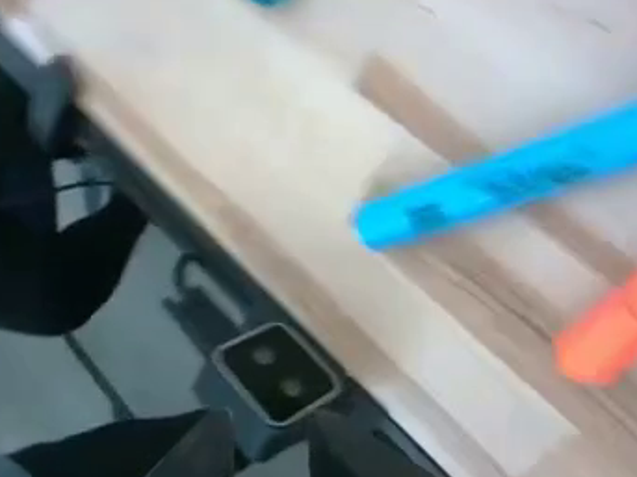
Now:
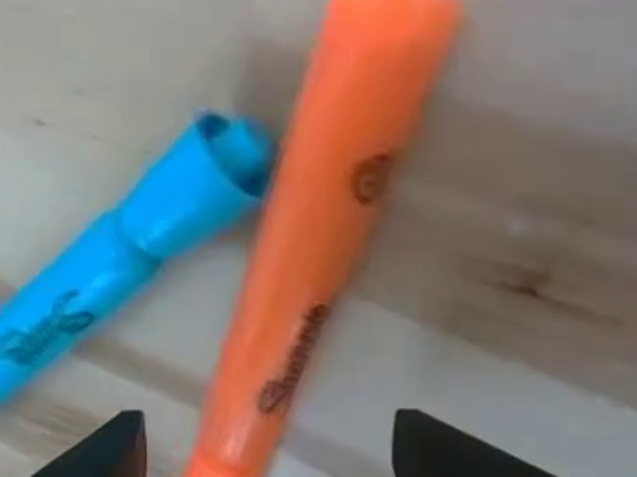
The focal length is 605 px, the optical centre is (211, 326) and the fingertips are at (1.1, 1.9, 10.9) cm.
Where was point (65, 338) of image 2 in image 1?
[547, 187]
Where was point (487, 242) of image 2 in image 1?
out of view
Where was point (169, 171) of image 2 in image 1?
out of view
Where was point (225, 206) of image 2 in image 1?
out of view
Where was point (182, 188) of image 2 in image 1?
out of view
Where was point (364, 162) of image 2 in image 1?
out of view
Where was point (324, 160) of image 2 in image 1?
out of view
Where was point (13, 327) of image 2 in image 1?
[511, 173]
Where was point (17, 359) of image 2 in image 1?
[494, 193]
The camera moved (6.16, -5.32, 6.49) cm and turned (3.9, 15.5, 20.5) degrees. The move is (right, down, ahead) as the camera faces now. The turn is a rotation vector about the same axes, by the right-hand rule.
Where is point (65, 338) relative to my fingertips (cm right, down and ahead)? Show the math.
Match in image 1: (547, 187)
Lens distortion: small
Without the rotation = (547, 187) rotated by (-3.9, -15.5, -20.5) degrees = (303, 170)
Shift in x = 303 - 65 = 238 px
Pixels from centre = 303 - 211 = 92 px
Depth = (focal length × move right - pixels from centre × move ahead) / shift = (605 × 6.16 - 92 × 6.49) / 238 = (3726.8 - 597.08) / 238 = 3129.72 / 238 = 13.2 cm
Right of the camera = (x - centre x) × depth / focal length = (65 - 211) × 13.2 / 605 = -3.2 cm
Down from the camera = (y - centre y) × depth / focal length = (338 - 326) × 13.2 / 605 = 0.3 cm
Offset = (right, down, depth) - fingertips = (-3.2, 0.3, 13.2) - (1.1, 1.9, 10.9) = (-4.3, -1.6, 2.3) cm
Between the fingers? no
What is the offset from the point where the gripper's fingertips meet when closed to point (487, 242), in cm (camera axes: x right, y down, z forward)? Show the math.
Match in image 1: out of view, so can't triangulate
Depth by eye ≈ 10.2 cm
Right of the camera = (x - centre x) × depth / focal length = (487 - 211) × 10.2 / 605 = 4.7 cm
Down from the camera = (y - centre y) × depth / focal length = (242 - 326) × 10.2 / 605 = -1.4 cm
Offset = (right, down, depth) - fingertips = (4.7, -1.4, 10.2) - (1.1, 1.9, 10.9) = (3.6, -3.3, -0.7) cm
Between the fingers? no
